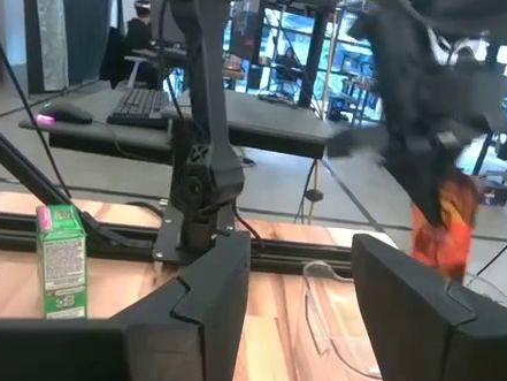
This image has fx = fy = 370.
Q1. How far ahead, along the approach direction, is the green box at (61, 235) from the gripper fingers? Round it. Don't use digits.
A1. twenty-three centimetres

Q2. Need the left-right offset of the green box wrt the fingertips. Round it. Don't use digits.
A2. left by twenty-two centimetres

